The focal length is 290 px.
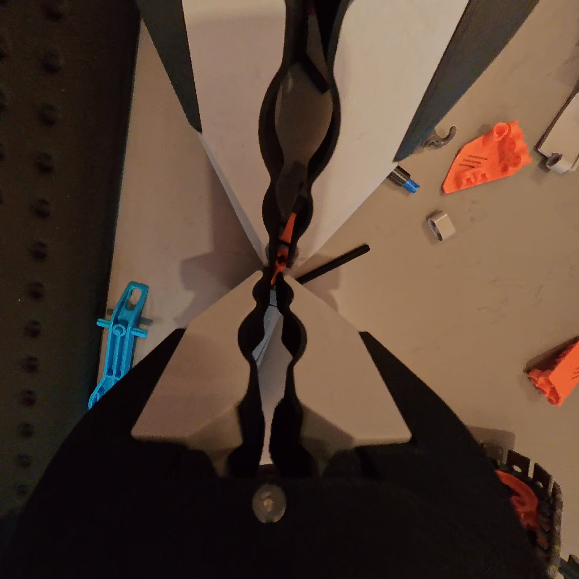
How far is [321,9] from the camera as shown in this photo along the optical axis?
14.7cm

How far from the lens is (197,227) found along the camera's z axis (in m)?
0.168

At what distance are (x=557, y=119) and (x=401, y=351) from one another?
0.150 metres

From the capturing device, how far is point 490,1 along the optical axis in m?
0.066

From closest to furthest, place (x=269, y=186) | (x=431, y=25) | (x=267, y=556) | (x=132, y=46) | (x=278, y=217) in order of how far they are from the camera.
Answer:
(x=267, y=556), (x=431, y=25), (x=269, y=186), (x=278, y=217), (x=132, y=46)

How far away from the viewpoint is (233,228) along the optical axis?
0.556 feet

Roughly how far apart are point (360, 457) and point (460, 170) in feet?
0.554

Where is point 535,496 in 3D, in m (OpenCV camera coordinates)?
(0.145, 0.123, 0.175)

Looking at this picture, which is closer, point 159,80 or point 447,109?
point 447,109

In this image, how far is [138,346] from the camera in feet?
0.584

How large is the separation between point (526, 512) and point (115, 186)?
0.293m

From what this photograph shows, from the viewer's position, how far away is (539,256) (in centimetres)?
18.4

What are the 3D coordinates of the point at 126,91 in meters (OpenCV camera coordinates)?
(-0.084, -0.101, 0.149)

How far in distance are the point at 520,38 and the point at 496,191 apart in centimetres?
7.4

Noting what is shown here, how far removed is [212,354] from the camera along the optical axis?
0.271 feet

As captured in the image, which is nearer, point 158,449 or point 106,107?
point 158,449

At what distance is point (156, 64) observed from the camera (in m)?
0.152

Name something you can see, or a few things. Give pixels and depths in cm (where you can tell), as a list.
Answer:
- thin pale strip [268, 325]
- black axle [335, 263]: 17.2 cm
